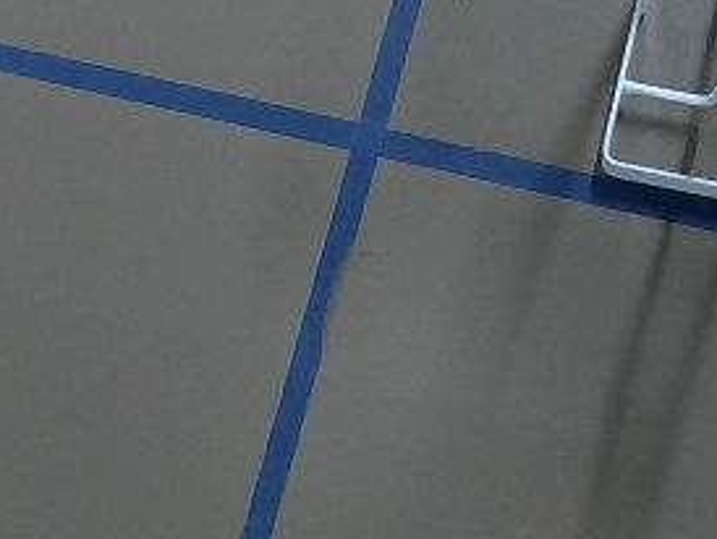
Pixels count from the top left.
- What's the camera's distance to the point at (1,396)?
(1) 81.3 centimetres
(2) 41.7 centimetres
- (2) 41.7 centimetres
- How far is the point at (221,372) away from the point at (119,370)?
(1) 1.8 centimetres
(2) 3.5 centimetres
- (2) 3.5 centimetres
- What depth would a depth sensor at the camera report for the point at (307,226)?
(1) 40.8 centimetres
(2) 75.1 centimetres
- (1) 40.8 centimetres
